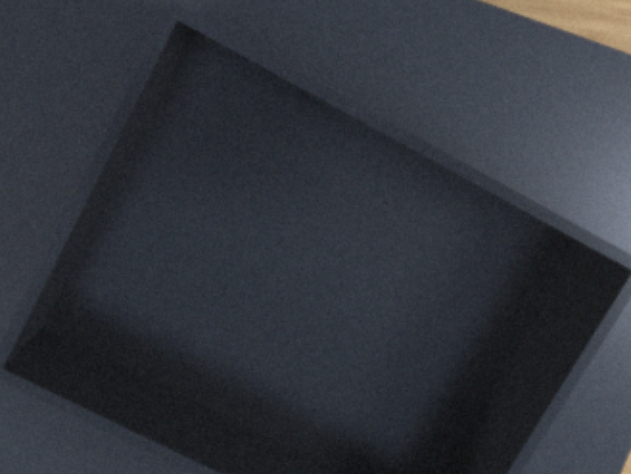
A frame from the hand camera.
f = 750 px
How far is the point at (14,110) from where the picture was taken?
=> 44.4 centimeters
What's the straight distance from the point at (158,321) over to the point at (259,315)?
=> 6.4 centimeters
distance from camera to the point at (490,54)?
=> 45.2 centimeters
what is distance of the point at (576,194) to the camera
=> 47.3 centimeters
